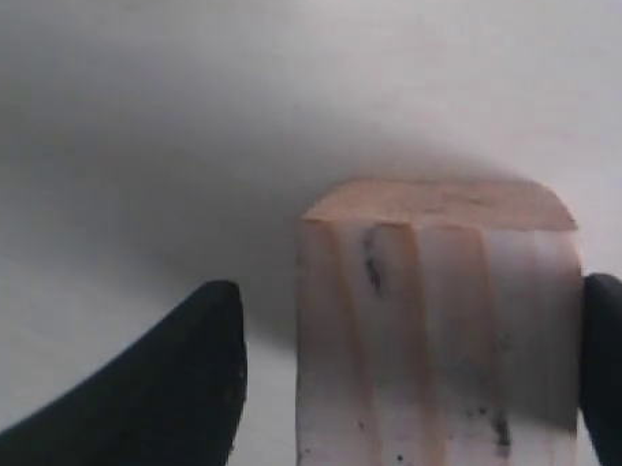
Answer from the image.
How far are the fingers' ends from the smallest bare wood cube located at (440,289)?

0.010 meters

